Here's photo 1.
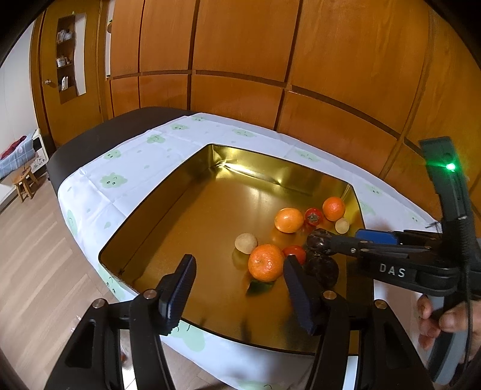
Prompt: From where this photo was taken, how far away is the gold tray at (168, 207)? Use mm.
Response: From where the picture was taken, the gold tray at (168, 207) is about 253 mm away.

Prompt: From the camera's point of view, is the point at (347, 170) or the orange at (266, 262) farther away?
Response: In terms of distance to the camera, between the orange at (266, 262) and the point at (347, 170) the larger belongs to the point at (347, 170).

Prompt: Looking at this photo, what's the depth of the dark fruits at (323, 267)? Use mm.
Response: The camera sees the dark fruits at (323, 267) at a depth of 187 mm.

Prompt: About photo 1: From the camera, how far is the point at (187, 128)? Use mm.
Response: In camera coordinates, the point at (187, 128) has a depth of 492 mm.

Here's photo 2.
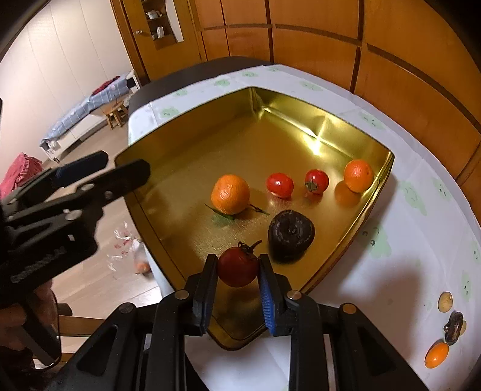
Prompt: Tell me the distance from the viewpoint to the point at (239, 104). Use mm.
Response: Seen from the camera, the point at (239, 104) lies at a depth of 315 mm.

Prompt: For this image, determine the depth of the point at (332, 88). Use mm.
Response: The scene depth at the point at (332, 88) is 392 mm.

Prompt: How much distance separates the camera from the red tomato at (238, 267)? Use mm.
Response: The estimated depth of the red tomato at (238, 267) from the camera is 106 mm.

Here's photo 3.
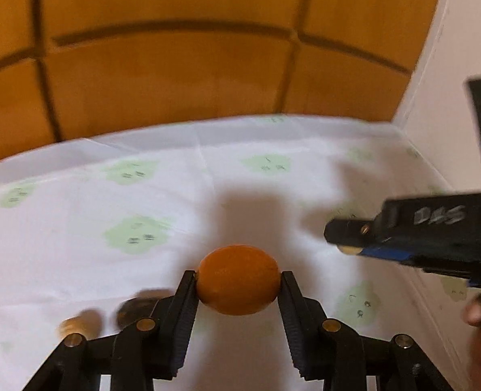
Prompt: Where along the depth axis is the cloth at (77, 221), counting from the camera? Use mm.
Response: From where the picture was taken, the cloth at (77, 221) is about 218 mm away.

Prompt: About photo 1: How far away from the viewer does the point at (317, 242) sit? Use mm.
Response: Measured from the camera, the point at (317, 242) is 209 mm away.

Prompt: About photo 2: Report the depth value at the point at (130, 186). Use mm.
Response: Judging by eye, the point at (130, 186) is 101 mm from the camera.

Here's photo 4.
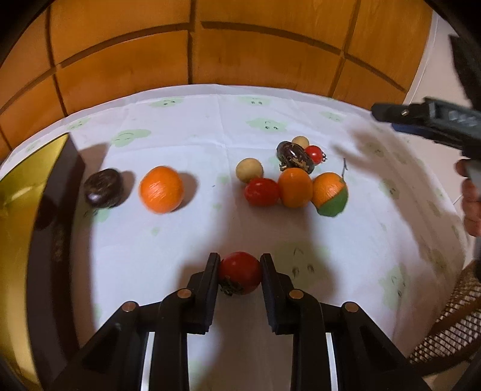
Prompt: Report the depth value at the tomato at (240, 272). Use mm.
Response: Measured from the camera, the tomato at (240, 272) is 99 mm away.

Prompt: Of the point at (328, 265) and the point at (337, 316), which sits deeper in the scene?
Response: Of the two, the point at (328, 265) and the point at (337, 316), the farther is the point at (328, 265).

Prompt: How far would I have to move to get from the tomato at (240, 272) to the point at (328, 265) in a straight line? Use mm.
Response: The real-world distance between the tomato at (240, 272) and the point at (328, 265) is approximately 86 mm.

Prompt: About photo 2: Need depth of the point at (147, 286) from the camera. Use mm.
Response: The distance between the camera and the point at (147, 286) comes out to 665 mm.

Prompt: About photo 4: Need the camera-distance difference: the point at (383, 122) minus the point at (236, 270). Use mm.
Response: The camera's distance to the point at (383, 122) is greater than its distance to the point at (236, 270) by 20 mm.

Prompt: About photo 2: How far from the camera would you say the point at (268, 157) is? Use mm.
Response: The point at (268, 157) lies at roughly 251 mm from the camera.

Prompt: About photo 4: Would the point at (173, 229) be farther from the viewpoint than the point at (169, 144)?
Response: no

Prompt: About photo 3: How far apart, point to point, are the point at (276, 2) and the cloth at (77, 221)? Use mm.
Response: The distance separating the point at (276, 2) and the cloth at (77, 221) is roughly 392 mm.

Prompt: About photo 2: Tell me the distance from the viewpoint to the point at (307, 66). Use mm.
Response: Along the camera's viewing axis, the point at (307, 66) is 485 mm out.

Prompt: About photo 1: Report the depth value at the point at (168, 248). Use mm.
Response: The range from the camera to the point at (168, 248) is 212 mm.

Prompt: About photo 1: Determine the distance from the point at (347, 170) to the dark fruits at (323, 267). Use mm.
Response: Between the point at (347, 170) and the dark fruits at (323, 267), the distance is 359 mm.

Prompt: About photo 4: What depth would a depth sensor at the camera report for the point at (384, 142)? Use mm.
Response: From the lens, the point at (384, 142) is about 325 mm away.

